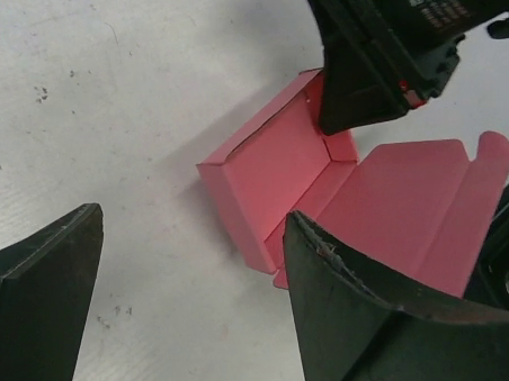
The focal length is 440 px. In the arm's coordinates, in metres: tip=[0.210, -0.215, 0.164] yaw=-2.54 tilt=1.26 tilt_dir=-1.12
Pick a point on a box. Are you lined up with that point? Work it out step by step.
Box: at (414, 207)
Where the gripper would land if lowered vertically: (104, 265)
Gap right in the image ≈ 0.159 m
Gap up in the image ≈ 0.033 m
Image right, in the arm's axes = (cos(yaw), sin(yaw)) = (cos(-2.54), sin(-2.54)) = (-0.824, -0.566)
Image up, in the arm's axes = (-sin(yaw), cos(yaw)) = (0.566, -0.824)
Move = gap right × image right + gap up × image up = 0.159 × (-0.824, -0.566) + 0.033 × (0.566, -0.824) = (-0.112, -0.117) m
Goal = tip + move = (0.210, -0.215) + (-0.112, -0.117) = (0.098, -0.332) m
Length of the move = √((-0.112)² + (-0.117)²) = 0.162 m
Lined up (within 0.02 m)? 0.162 ≥ 0.02, so no
